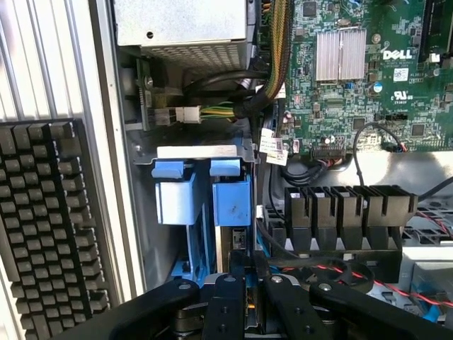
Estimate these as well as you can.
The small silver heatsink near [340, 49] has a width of 4.3 cm.
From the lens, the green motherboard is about 25.9 cm away.
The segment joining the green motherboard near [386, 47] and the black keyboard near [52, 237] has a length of 40.9 cm.
